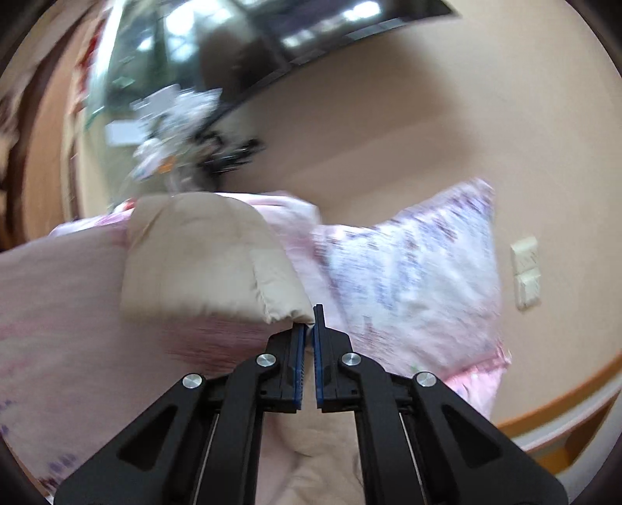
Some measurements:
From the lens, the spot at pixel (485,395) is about 39 cm away.
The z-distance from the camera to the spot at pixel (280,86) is 52 cm.
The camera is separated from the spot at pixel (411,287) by 41 cm.
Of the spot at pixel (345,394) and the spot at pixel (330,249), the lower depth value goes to the spot at pixel (345,394).
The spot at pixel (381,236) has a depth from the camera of 44 cm.
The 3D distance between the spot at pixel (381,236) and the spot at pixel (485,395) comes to 48 cm.
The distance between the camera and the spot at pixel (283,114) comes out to 54 cm.
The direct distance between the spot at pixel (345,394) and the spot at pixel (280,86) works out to 67 cm.
